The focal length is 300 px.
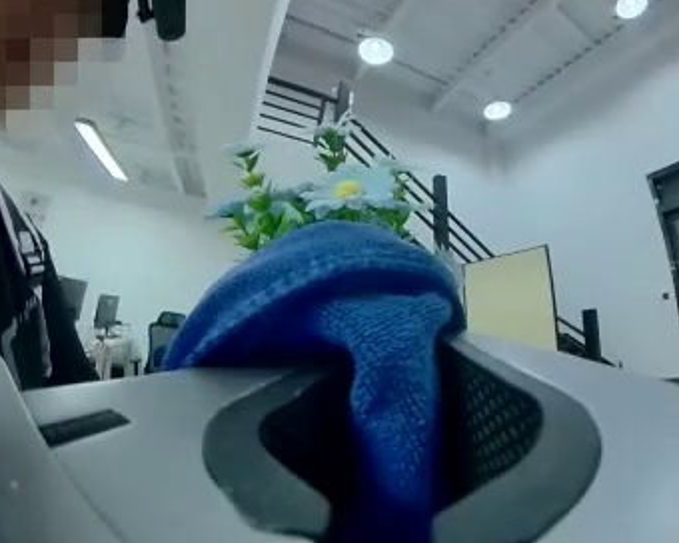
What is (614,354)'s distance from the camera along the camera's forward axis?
357.8 centimetres

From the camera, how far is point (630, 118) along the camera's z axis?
116.52 inches

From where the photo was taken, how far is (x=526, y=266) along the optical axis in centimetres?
207.1

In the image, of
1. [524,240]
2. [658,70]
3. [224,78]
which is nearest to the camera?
[224,78]

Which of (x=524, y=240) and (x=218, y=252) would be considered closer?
(x=218, y=252)

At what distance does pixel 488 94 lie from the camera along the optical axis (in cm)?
500.2

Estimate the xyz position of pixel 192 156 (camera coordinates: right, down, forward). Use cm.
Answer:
(-175.5, -122.6, 328.5)

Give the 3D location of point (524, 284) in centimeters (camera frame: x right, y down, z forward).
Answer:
(139.8, 16.6, 209.1)

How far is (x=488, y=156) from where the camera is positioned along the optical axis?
19.080 feet

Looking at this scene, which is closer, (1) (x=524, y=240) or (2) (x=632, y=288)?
(2) (x=632, y=288)

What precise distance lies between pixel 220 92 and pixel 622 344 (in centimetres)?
576.9

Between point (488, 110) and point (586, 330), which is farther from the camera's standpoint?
point (488, 110)

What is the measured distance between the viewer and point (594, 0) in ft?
7.647

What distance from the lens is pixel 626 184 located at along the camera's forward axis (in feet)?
10.627

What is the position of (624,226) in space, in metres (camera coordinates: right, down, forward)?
(4.313, -0.409, 3.361)

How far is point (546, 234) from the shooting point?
15.407ft

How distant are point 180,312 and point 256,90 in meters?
3.332

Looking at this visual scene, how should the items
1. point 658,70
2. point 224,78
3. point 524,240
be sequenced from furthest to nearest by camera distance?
1. point 524,240
2. point 658,70
3. point 224,78

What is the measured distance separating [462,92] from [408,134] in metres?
1.587

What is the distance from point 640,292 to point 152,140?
6.634m

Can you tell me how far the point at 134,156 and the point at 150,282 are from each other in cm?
161.4

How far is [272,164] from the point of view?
3.110 m

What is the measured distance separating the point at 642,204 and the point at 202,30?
556.2 centimetres
